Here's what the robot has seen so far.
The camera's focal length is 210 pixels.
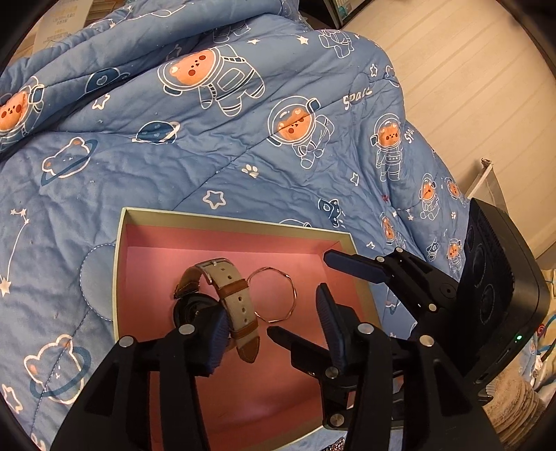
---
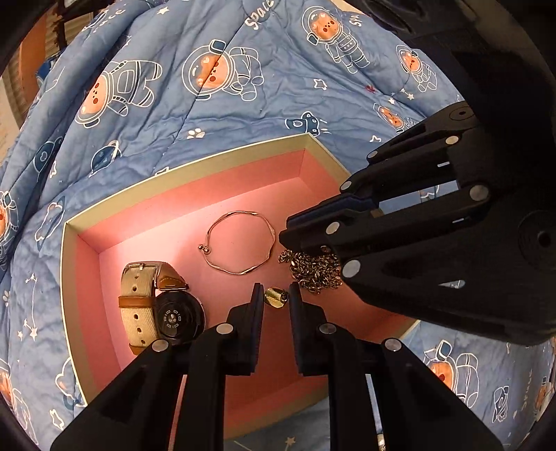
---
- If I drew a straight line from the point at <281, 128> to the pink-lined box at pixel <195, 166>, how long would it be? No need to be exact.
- 15 centimeters
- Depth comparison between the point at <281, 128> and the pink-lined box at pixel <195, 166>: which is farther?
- the point at <281, 128>
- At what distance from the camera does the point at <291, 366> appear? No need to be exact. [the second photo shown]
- 11 centimeters
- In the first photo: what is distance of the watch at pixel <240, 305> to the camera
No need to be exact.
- 10 centimeters
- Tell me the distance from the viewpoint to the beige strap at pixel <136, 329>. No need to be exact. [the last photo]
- 7 centimeters
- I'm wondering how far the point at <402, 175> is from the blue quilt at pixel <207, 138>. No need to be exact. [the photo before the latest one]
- 36 centimeters
